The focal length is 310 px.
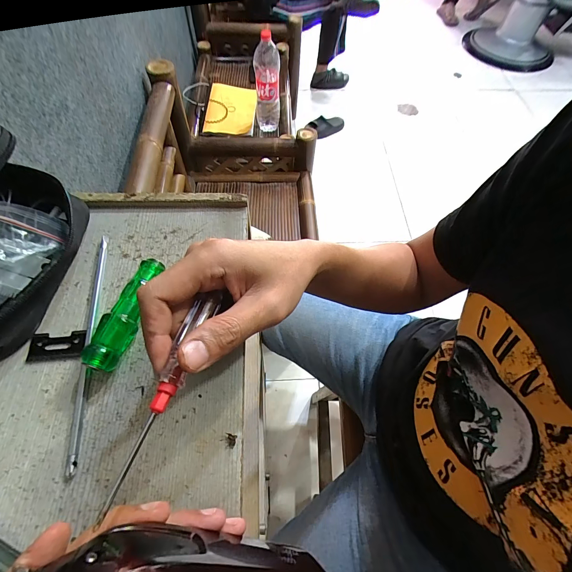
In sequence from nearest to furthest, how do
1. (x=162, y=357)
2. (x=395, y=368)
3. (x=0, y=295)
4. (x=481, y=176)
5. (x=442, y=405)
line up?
(x=162, y=357) < (x=0, y=295) < (x=442, y=405) < (x=395, y=368) < (x=481, y=176)

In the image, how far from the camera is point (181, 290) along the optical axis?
18.1cm

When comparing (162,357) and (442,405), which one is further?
(442,405)

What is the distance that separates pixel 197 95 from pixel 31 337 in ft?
4.38

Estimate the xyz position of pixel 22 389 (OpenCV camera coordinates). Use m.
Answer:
(-0.194, 0.076, 0.226)

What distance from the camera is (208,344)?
17.7 centimetres

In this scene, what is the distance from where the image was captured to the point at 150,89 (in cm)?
89.8

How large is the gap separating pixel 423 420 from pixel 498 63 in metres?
2.50

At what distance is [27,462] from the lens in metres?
0.21

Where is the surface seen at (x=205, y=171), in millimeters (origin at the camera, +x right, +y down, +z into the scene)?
(-306, -436, 1164)

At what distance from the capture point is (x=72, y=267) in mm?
272

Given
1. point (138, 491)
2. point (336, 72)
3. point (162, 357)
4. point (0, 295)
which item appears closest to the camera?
point (162, 357)

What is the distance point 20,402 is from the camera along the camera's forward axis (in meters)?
0.22

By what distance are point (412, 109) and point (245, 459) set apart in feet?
7.09

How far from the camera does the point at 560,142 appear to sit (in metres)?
0.23

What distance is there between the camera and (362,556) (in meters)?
0.43

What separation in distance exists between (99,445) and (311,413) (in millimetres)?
941

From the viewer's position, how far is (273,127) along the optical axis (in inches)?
49.41

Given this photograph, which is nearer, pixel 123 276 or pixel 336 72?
pixel 123 276

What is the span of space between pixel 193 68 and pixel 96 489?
6.073 feet

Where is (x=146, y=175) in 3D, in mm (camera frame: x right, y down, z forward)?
(-312, -246, 685)

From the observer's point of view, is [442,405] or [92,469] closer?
[92,469]

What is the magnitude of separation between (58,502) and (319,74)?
2.00 m
